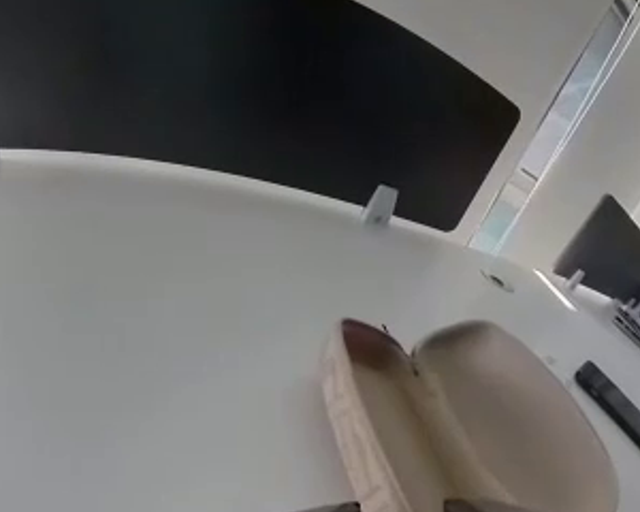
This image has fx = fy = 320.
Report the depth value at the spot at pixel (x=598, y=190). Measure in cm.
90.0 centimeters.
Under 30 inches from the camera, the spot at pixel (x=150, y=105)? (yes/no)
Yes.
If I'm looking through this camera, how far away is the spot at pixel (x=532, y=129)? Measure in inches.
27.5 inches.
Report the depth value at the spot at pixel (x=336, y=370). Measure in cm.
14.3 centimeters.
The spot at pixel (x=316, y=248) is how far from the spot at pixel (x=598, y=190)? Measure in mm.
1134 millimeters.
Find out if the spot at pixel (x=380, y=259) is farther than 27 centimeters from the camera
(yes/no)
Yes.
